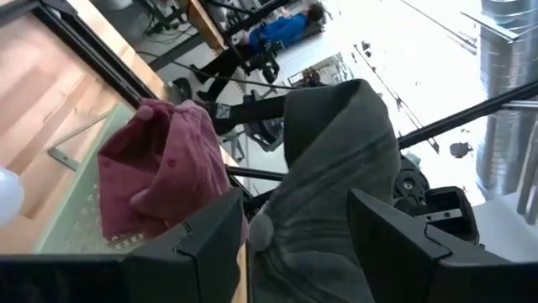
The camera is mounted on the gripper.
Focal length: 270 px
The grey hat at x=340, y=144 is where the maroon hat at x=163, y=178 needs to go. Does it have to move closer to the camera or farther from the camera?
closer

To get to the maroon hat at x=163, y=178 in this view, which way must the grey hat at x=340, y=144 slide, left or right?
left

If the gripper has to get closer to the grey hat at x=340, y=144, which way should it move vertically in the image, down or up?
up

